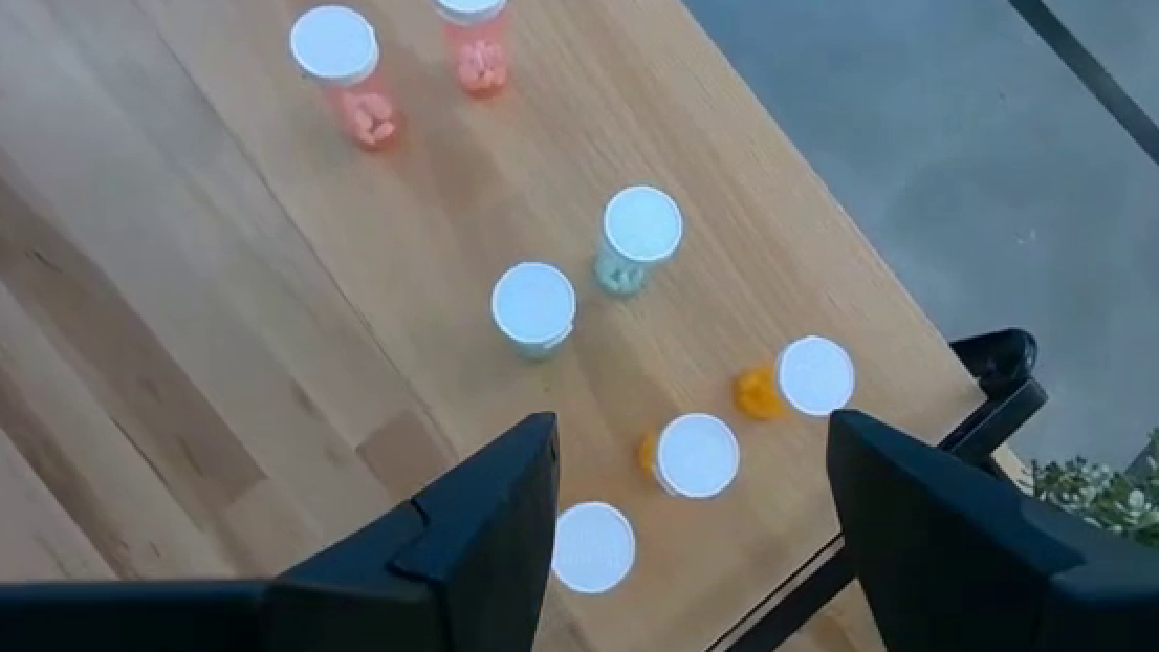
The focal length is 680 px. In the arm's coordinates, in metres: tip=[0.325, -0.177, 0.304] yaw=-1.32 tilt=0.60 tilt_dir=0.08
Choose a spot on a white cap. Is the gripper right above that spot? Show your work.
White cap: at (596, 539)
Where the gripper would land: (615, 463)
Error right in the picture ≈ -0.011 m
Error up in the picture ≈ -0.024 m
Picture right, in the arm's axes = (cos(yaw), sin(yaw)) = (cos(-1.32), sin(-1.32)) = (0.248, -0.969)
Picture up, in the arm's axes = (-sin(yaw), cos(yaw)) = (0.969, 0.248)
Move = error right × picture right + error up × picture up = -0.011 × (0.248, -0.969) + (-0.024) × (0.969, 0.248) = (-0.026, 0.005) m
New position = tip + move = (0.325, -0.177) + (-0.026, 0.005) = (0.299, -0.172) m
Distance to move = √((-0.026)² + 0.005²) = 0.026 m
Lined up (within 0.02 m)? 0.026 ≥ 0.02, so no
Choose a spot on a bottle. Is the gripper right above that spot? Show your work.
Bottle: at (336, 49)
Where the gripper would land: (615, 463)
Error right in the picture ≈ -0.099 m
Error up in the picture ≈ 0.129 m
Picture right, in the arm's axes = (cos(yaw), sin(yaw)) = (cos(-1.32), sin(-1.32)) = (0.248, -0.969)
Picture up, in the arm's axes = (-sin(yaw), cos(yaw)) = (0.969, 0.248)
Move = error right × picture right + error up × picture up = -0.099 × (0.248, -0.969) + 0.129 × (0.969, 0.248) = (0.100, 0.128) m
New position = tip + move = (0.325, -0.177) + (0.100, 0.128) = (0.425, -0.049) m
Distance to move = √(0.100² + 0.128²) = 0.162 m
Lined up (within 0.02 m)? 0.162 ≥ 0.02, so no
